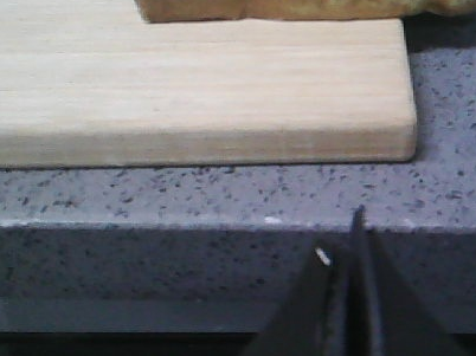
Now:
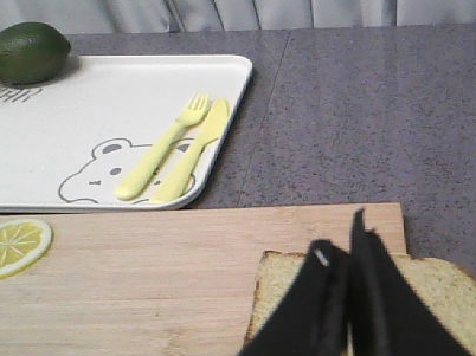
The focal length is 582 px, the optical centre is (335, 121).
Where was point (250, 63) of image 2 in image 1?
out of view
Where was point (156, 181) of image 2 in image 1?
out of view
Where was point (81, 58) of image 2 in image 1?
out of view
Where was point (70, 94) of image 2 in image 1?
out of view
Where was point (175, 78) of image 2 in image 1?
out of view
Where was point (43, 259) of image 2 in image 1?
out of view
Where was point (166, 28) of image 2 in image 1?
out of view
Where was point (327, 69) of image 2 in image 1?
out of view
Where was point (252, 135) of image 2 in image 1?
out of view
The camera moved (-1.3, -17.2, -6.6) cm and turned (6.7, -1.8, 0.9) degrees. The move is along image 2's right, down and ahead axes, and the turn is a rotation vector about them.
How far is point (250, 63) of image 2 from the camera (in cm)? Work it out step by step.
Same point in image 1: out of view, so can't triangulate
Depth by eye ≈ 66.3 cm
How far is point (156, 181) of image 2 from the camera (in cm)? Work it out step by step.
Same point in image 1: out of view, so can't triangulate
Depth by eye ≈ 50.0 cm
